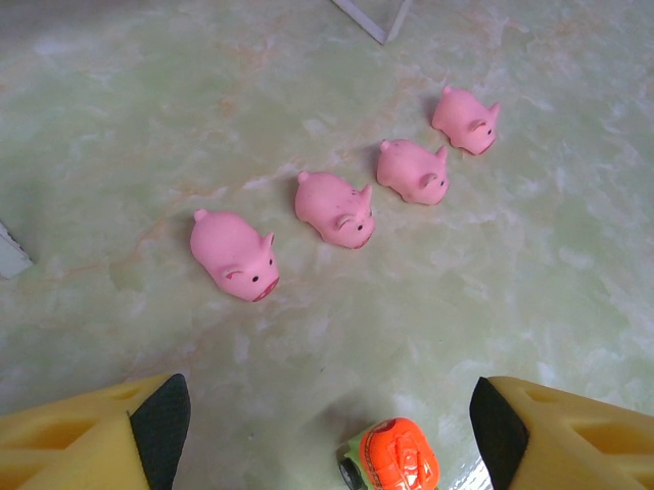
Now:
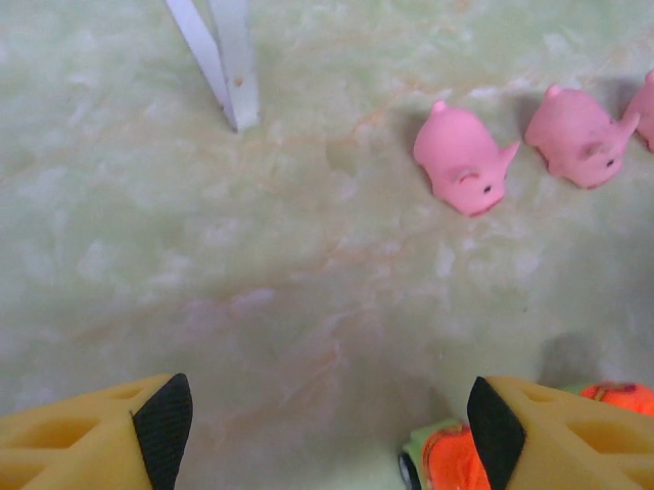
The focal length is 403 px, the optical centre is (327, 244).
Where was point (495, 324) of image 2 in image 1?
[296, 391]
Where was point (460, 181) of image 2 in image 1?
[228, 278]
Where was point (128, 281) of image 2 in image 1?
out of view
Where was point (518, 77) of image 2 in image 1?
[285, 162]
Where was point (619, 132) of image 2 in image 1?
[360, 201]
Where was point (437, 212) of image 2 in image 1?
[228, 303]
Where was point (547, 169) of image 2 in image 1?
[321, 238]
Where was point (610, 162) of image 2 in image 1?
[360, 226]
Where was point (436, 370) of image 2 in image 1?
[248, 453]
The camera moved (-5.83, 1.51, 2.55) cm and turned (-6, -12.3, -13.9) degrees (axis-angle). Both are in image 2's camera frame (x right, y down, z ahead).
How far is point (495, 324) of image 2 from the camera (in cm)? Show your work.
Same point in image 1: (296, 391)
Lens distortion: small
With the camera's turn undone = (296, 391) rotated by (6, 12.3, 13.9) degrees = (353, 344)
Parallax in x = 353 - 495 = -142 px
Pixels from centre = 353 - 327 = 26 px
Depth = (focal length * move right - pixels from centre * move ahead) / parallax = (403 * (-5.83) - 26 * 2.55) / (-142) = (-2349.49 - 66.3) / (-142) = -2415.79 / (-142) = 17.0 cm
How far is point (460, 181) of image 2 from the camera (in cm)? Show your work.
Same point in image 1: (228, 278)
Lens distortion: small
With the camera's turn undone = (228, 278) rotated by (6, 12.3, 13.9) degrees = (316, 222)
Parallax in x = 316 - 460 = -144 px
Pixels from centre = 316 - 327 = -11 px
Depth = (focal length * move right - pixels from centre * move ahead) / parallax = (403 * (-5.83) - (-11) * 2.55) / (-144) = (-2349.49 - (-28.05)) / (-144) = -2321.44 / (-144) = 16.1 cm
